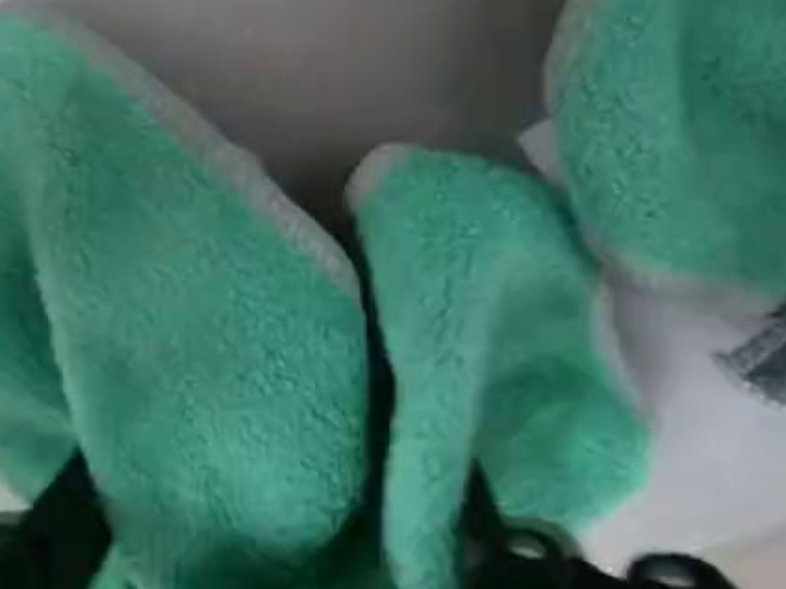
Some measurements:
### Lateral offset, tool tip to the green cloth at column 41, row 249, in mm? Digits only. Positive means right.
-38

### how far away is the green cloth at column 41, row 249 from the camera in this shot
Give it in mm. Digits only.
120

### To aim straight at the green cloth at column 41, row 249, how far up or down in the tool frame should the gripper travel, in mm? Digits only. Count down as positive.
-52

